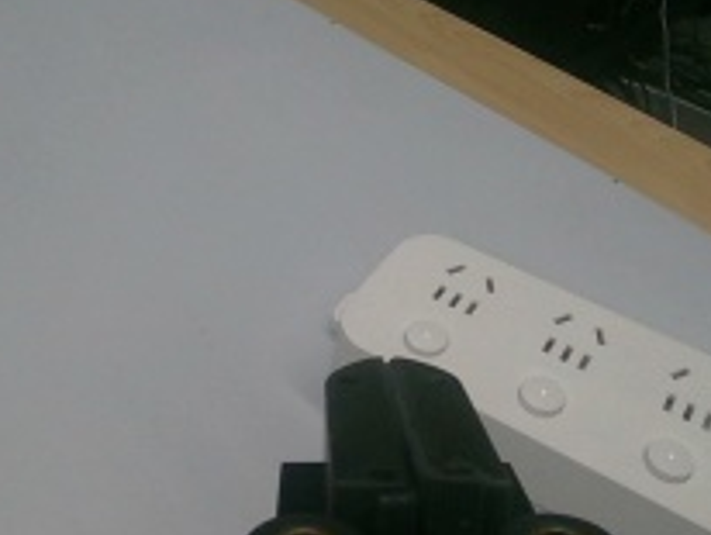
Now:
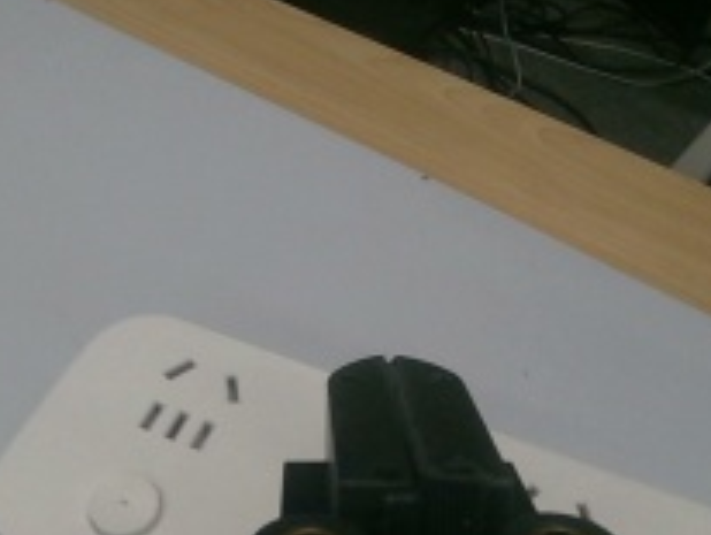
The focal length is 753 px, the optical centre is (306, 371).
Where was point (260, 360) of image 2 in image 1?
[508, 271]
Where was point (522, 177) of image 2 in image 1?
[688, 194]
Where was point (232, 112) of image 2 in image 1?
[470, 118]
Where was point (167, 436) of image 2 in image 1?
[449, 305]
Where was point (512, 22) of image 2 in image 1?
[675, 77]
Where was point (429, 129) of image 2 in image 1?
[616, 149]
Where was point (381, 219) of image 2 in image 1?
[579, 206]
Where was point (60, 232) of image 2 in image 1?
[348, 186]
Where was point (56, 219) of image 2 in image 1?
[345, 177]
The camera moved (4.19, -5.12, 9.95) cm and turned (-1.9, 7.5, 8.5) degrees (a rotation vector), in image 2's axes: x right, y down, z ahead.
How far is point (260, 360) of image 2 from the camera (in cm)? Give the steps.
Match in image 1: (508, 271)
Lens distortion: small
Corrected for the turn = (508, 271) rotated by (1.9, -7.5, -8.5) degrees = (388, 227)
Parallax in y = 227 - 360 = -133 px
Pixels from centre = 227 - 371 = -144 px
Depth = (focal length * move down - pixels from centre * move ahead) / parallax = (753 * (-5.12) - (-144) * 9.95) / (-133) = (-3855.36 - (-1432.8)) / (-133) = -2422.56 / (-133) = 18.2 cm
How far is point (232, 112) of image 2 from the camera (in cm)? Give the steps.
Match in image 1: (470, 118)
Lens distortion: small
Corrected for the turn = (470, 118) rotated by (1.9, -7.5, -8.5) degrees = (330, 80)
Parallax in x = 330 - 232 = 98 px
Pixels from centre = 330 - 306 = 24 px
Depth = (focal length * move right - pixels from centre * move ahead) / parallax = (753 * 4.19 - 24 * 9.95) / 98 = (3155.07 - 238.8) / 98 = 2916.27 / 98 = 29.8 cm
